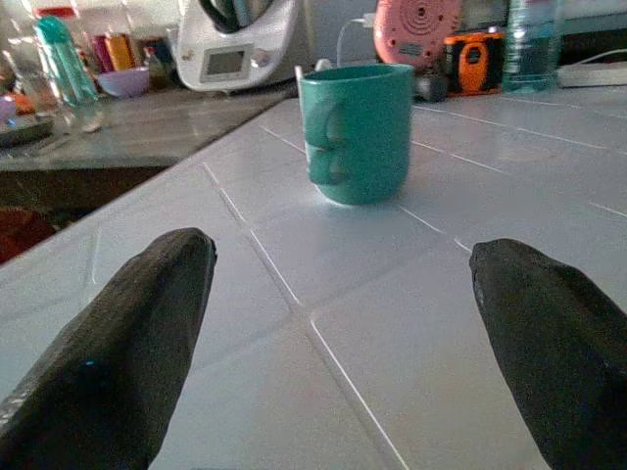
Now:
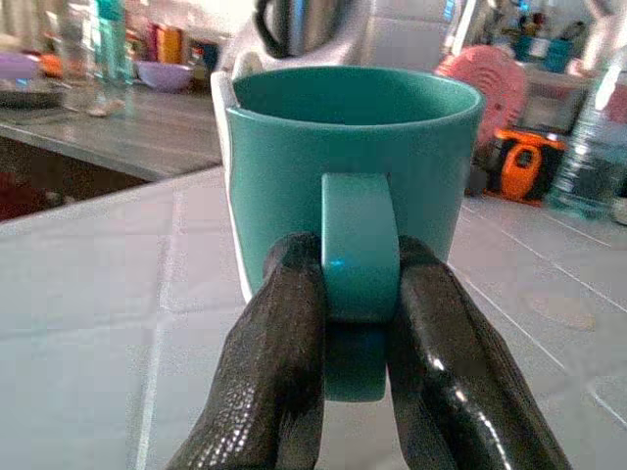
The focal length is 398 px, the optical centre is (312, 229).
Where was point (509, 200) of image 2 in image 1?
[470, 95]
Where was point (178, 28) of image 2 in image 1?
[122, 33]
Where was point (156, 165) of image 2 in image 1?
[168, 152]
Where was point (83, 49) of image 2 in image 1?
[46, 78]
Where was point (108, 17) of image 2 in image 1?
[57, 41]
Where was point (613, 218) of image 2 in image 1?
[559, 84]
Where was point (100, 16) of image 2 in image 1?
[48, 42]
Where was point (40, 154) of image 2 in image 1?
[61, 176]
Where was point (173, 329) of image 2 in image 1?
[262, 233]
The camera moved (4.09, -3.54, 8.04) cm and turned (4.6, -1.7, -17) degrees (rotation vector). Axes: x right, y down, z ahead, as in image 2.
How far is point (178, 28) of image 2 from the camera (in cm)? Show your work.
In image 1: (122, 33)
Lens distortion: small
Without the rotation = (122, 33) rotated by (-4.6, 1.7, 17) degrees = (201, 31)
Shift in x = 201 − 178 = 23 px
Pixels from centre = 201 − 312 = -111 px
Depth = (focal length × move right − pixels from centre × move ahead) / shift = (398 × 4.09 − (-111) × 8.04) / 23 = (1627.82 − (-892.44)) / 23 = 2520.26 / 23 = 109.6 cm
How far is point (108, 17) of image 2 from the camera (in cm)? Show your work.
In image 1: (57, 41)
Lens distortion: small
Without the rotation = (57, 41) rotated by (-4.6, 1.7, 17) degrees = (140, 21)
Shift in x = 140 − 108 = 32 px
Pixels from centre = 140 − 312 = -172 px
Depth = (focal length × move right − pixels from centre × move ahead) / shift = (398 × 4.09 − (-172) × 8.04) / 32 = (1627.82 − (-1382.88)) / 32 = 3010.7 / 32 = 94.1 cm
